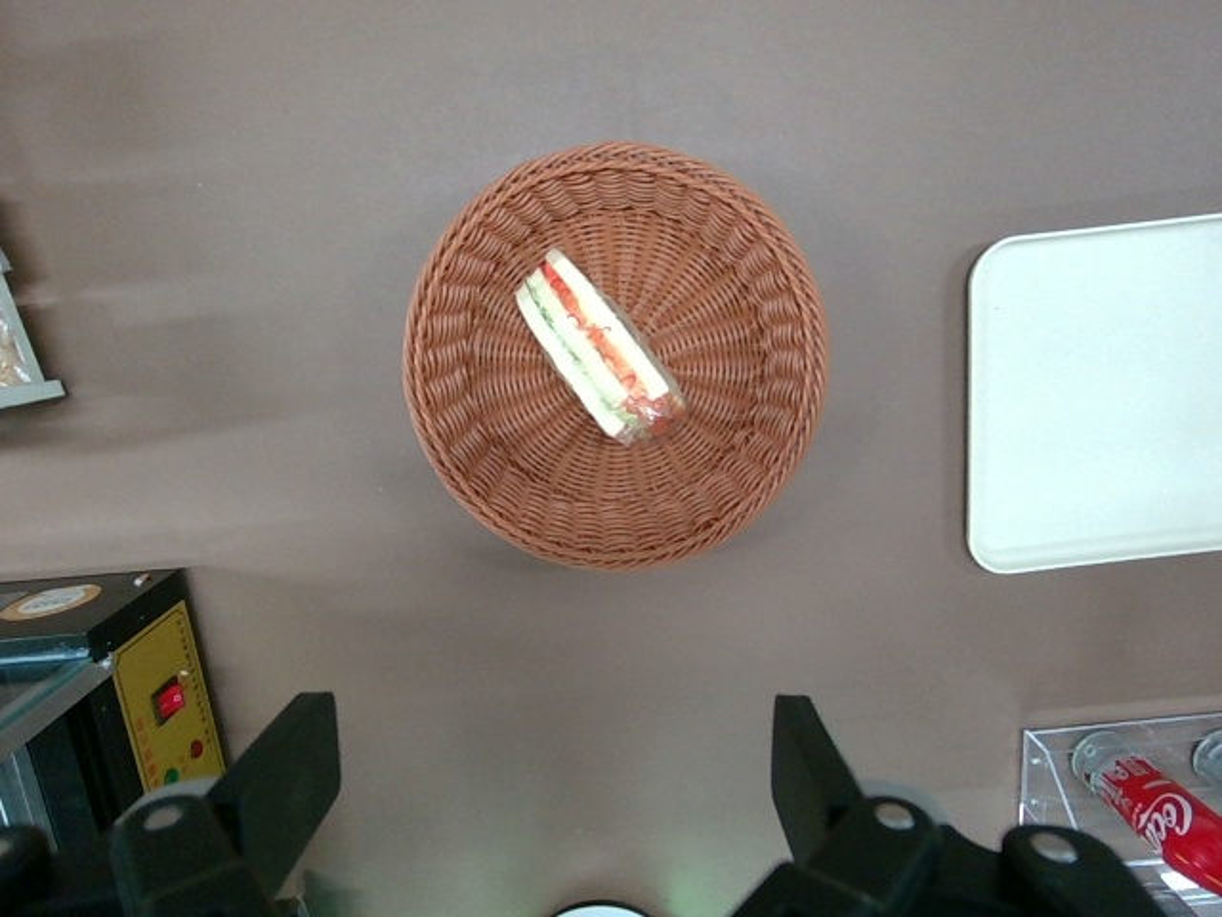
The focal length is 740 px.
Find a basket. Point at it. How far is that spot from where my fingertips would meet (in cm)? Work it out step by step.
Where the fingertips would meet: pixel (561, 706), depth ≈ 16.3 cm
Basket: pixel (459, 430), depth ≈ 54.0 cm
Ahead = object depth - fingertip depth = 54.0 - 16.3 = 37.7 cm
Right of the fingertips ≈ -10.2 cm
Down from the fingertips ≈ -8.0 cm
Distance = √(ahead² + right² + down²) = √(37.7² + (-10.2)² + (-8.0)²) = 39.9 cm
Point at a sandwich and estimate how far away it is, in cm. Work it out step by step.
Pixel: (594, 348)
Edges: (560, 373), (625, 323)
Apparent size = √((625 - 560)² + (373 - 323)²) = 82 px
Physical size ≈ 5.2 cm
Depth = focal length × physical size / apparent size = 740 × 5.2 / 82 = 46.9 cm
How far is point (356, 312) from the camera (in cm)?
55.3
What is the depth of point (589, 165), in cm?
47.6
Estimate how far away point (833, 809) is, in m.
0.112
